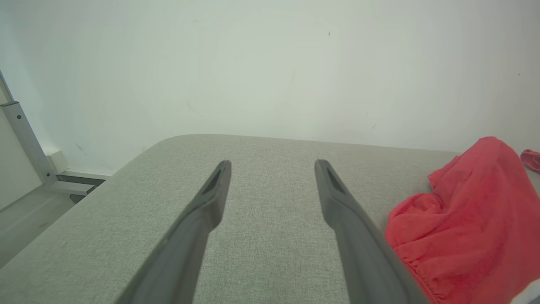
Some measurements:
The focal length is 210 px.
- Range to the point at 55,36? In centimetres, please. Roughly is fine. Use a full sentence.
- In camera coordinates, the point at 55,36 has a depth of 58 centimetres.
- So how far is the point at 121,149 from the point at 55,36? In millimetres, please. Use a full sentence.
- The straight-line distance between the point at 121,149 and the point at 55,36 is 394 millimetres.
